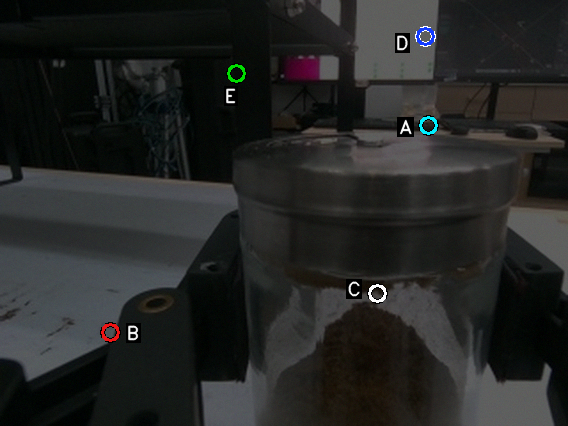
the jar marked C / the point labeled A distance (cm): 143
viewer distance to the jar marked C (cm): 5
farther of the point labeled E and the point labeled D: point labeled D
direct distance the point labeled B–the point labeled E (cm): 13
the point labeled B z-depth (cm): 19
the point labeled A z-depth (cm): 134
